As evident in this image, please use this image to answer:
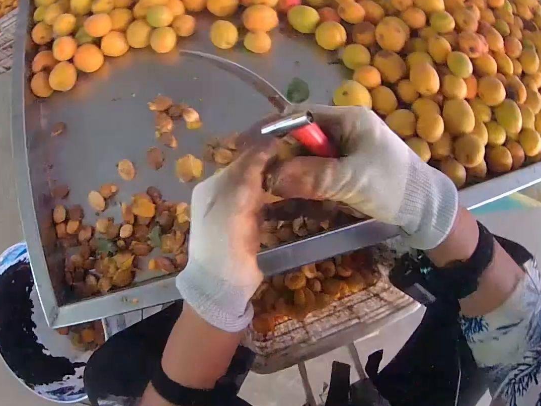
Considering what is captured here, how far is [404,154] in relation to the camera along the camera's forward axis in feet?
0.634

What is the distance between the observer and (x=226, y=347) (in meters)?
0.227

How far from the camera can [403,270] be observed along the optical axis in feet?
0.874

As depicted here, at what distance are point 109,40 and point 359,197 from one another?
40.6cm

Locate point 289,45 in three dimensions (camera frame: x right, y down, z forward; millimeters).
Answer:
(32, -233, 413)

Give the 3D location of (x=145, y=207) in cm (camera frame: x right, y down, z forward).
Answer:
(-15.4, 0.4, 35.9)

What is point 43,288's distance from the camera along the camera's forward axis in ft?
0.983

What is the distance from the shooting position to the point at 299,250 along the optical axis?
319mm

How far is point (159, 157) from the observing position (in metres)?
0.367

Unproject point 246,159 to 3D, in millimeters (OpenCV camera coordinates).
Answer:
(-14, -26, 183)

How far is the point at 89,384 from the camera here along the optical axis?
0.250m

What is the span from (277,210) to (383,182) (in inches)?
7.07

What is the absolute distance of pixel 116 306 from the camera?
0.990ft

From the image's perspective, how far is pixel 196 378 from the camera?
20.7 cm

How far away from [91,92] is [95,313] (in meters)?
0.306
